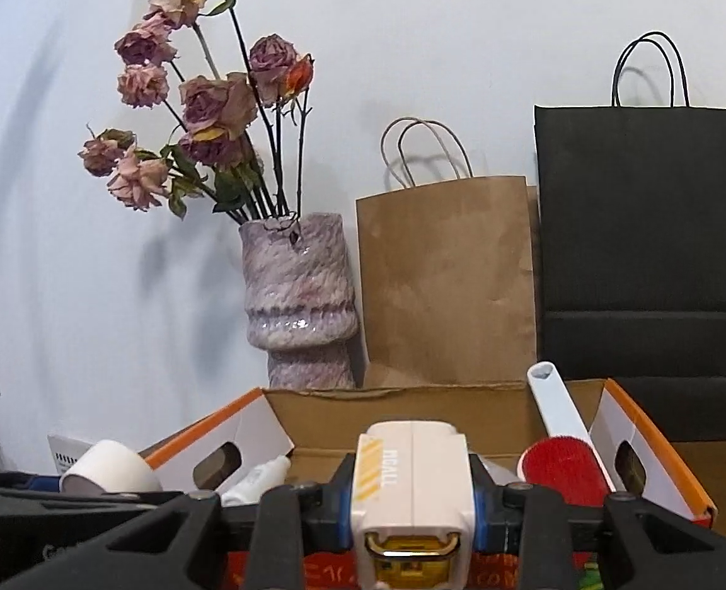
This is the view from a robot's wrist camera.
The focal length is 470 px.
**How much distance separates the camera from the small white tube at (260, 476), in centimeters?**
It's 31.0 cm away.

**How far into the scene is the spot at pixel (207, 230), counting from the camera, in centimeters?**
Roughly 70.4 cm.

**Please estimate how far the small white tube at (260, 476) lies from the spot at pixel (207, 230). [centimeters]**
Straight line: 48.8 cm.

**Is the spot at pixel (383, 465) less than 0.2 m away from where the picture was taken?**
Yes.

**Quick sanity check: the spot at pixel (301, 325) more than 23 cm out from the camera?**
Yes.

